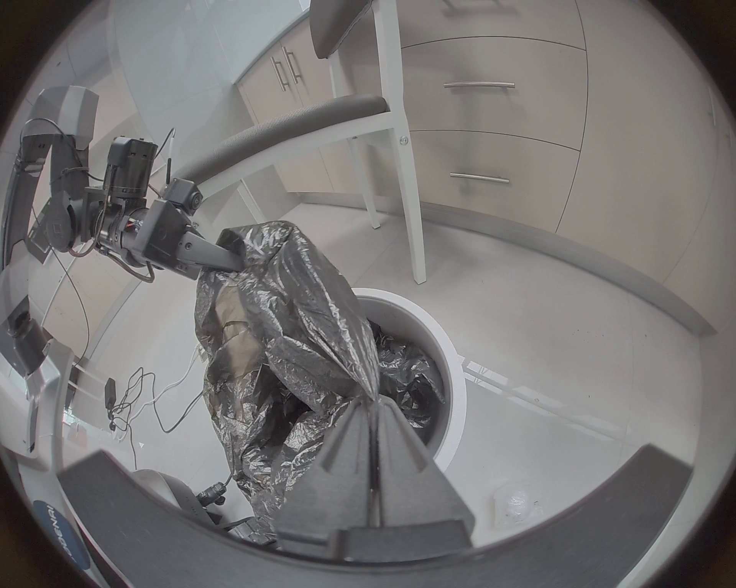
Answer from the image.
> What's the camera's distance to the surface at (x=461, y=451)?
Close to 27.6 cm.
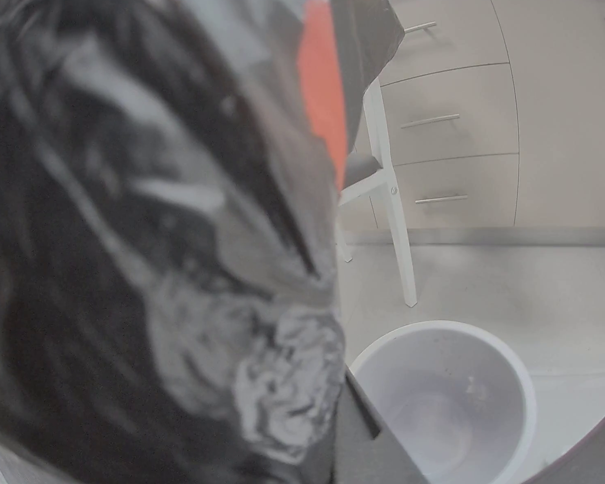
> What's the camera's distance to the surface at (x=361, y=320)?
Close to 58.7 cm.
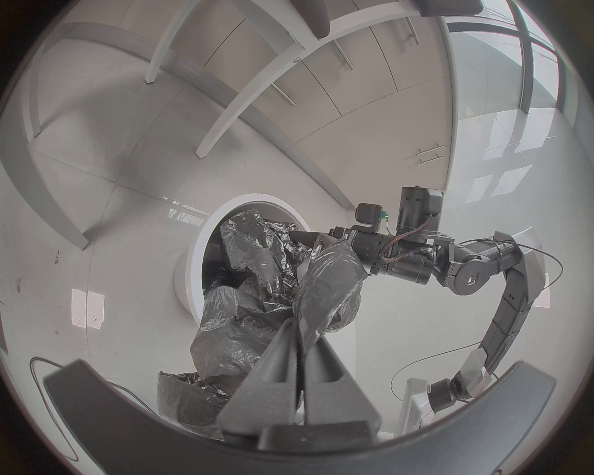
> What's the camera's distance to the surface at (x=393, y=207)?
Close to 103.7 cm.
